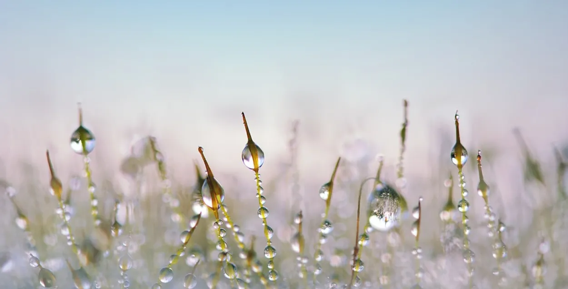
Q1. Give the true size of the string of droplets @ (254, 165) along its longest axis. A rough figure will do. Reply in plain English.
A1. Probably 0.01 meters.

